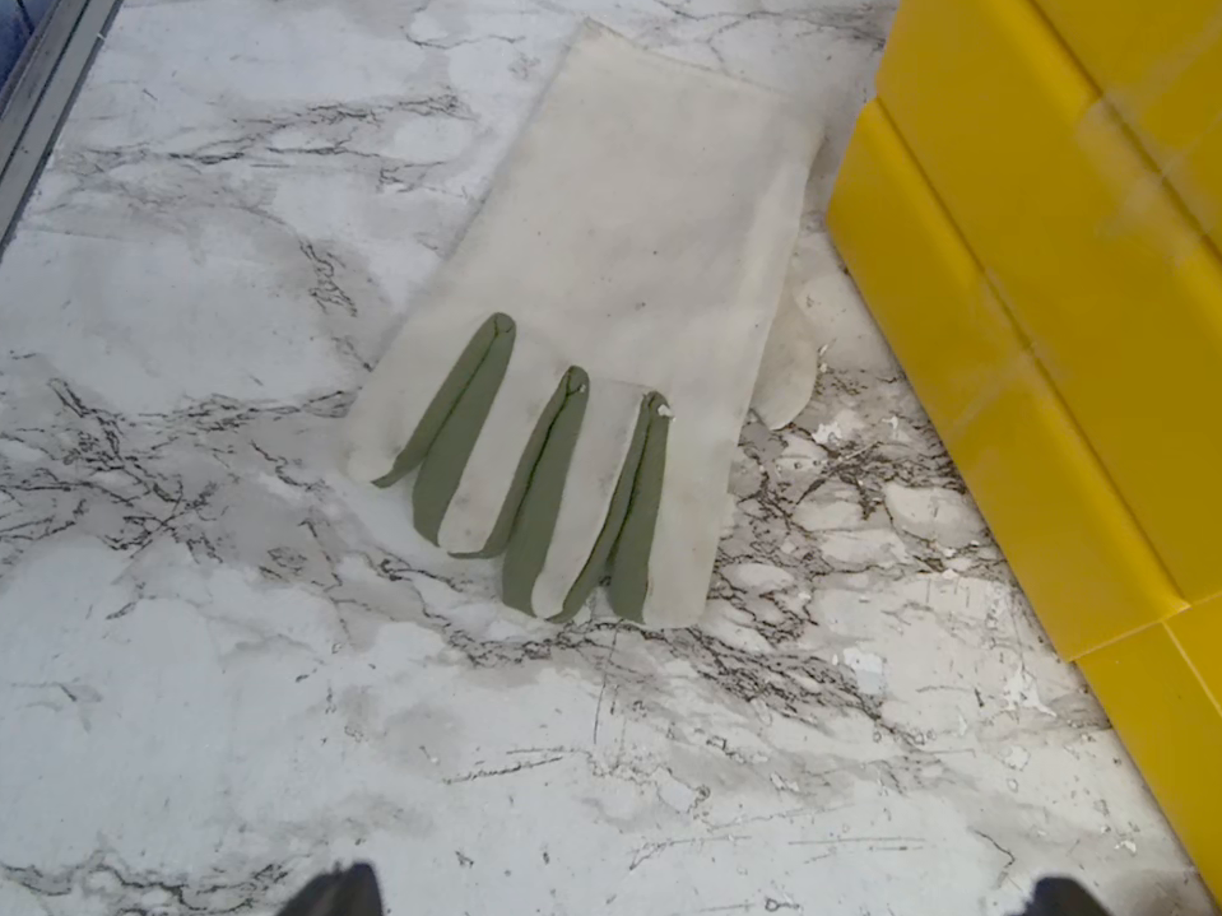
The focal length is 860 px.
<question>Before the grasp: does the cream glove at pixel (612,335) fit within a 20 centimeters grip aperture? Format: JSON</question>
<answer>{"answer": true}</answer>
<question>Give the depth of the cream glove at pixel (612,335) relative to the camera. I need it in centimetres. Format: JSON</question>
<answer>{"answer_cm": 34.9}</answer>
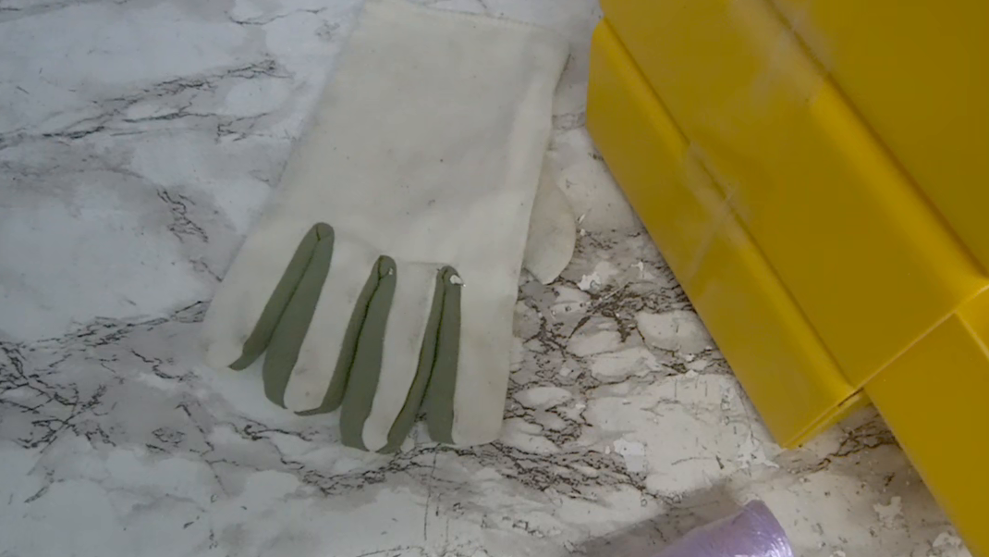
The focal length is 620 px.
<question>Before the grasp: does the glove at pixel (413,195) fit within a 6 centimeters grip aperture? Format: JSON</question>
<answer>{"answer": false}</answer>
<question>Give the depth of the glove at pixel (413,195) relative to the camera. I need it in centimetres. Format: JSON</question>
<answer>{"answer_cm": 33.2}</answer>
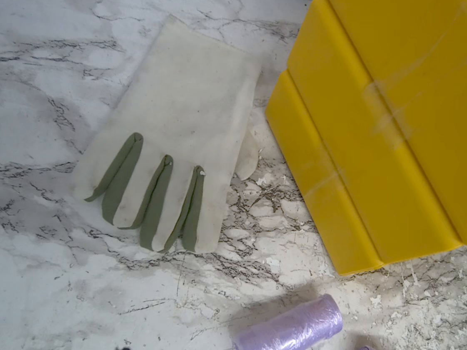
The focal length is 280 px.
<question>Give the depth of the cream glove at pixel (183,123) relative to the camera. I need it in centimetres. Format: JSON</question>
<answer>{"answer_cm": 31.1}</answer>
